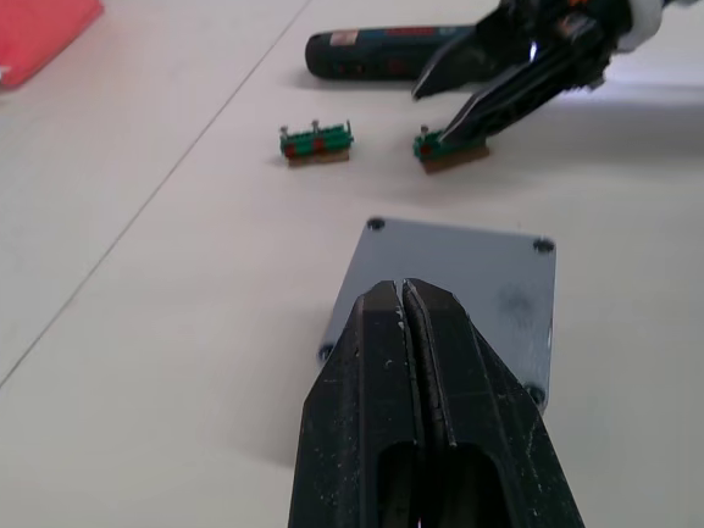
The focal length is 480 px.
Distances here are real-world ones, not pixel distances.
Please compute the straight-line distance between the point at <459, 281> and the point at <347, 333>.
=> 4.0 inches.
I want the one farther from the camera, the point at <347, 333> or the point at <22, 1>.
=> The point at <22, 1>.
Judge whether the point at <459, 281> lies more than 10 inches away from the camera. Yes or no?
=> No.
Is the point at <524, 342> nearer to the camera than the point at <572, 70>, or the other way round?
=> The point at <524, 342>.
